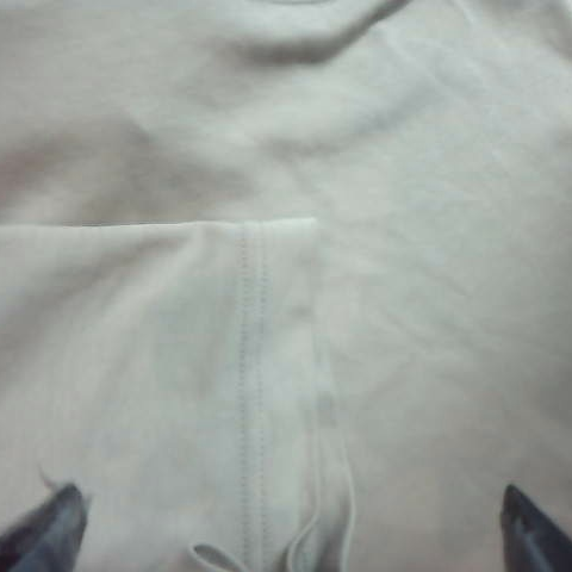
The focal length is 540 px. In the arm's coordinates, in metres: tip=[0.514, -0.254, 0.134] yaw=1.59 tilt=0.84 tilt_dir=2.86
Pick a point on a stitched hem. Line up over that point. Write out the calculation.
Stitched hem: pixel (254, 393)
Spot straight below the gripper: (226, 478)
Error right in the picture ≈ 0.006 m
Error up in the picture ≈ 0.026 m
Picture right, in the arm's axes = (cos(yaw), sin(yaw)) = (cos(1.59), sin(1.59)) = (-0.019, 1.000)
Picture up, in the arm's axes = (-sin(yaw), cos(yaw)) = (-1.000, -0.019)
Move = error right × picture right + error up × picture up = 0.006 × (-0.019, 1.000) + 0.026 × (-1.000, -0.019) = (-0.026, 0.006) m
Goal = tip + move = (0.514, -0.254) + (-0.026, 0.006) = (0.488, -0.248) m
Length of the move = √((-0.026)² + 0.006²) = 0.027 m
Lined up to begin with (within 0.02 m)? 0.027 ≥ 0.02, so no
